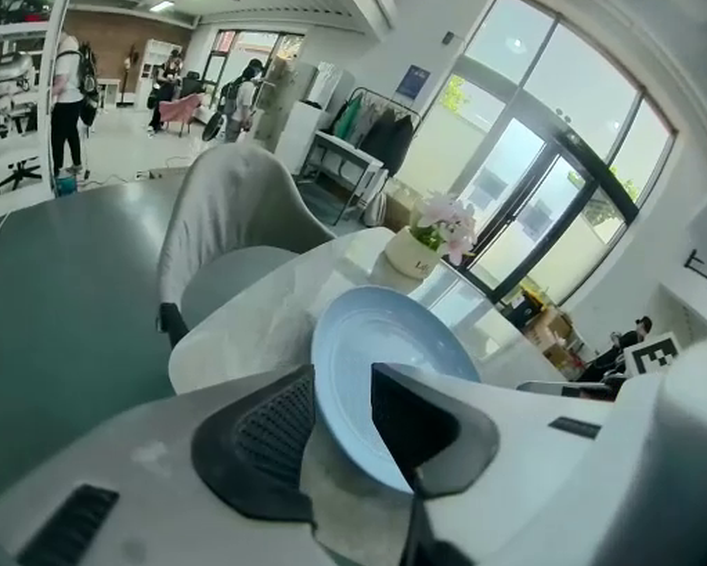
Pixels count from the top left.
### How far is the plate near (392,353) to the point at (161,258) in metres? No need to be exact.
0.4

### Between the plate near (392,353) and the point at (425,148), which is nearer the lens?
plate near (392,353)

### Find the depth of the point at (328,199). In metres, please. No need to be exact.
2.4

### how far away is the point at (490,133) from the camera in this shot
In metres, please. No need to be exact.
2.2

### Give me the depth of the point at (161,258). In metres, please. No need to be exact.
0.3

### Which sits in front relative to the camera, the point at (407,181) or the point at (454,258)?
point at (454,258)

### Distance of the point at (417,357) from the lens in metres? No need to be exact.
0.3

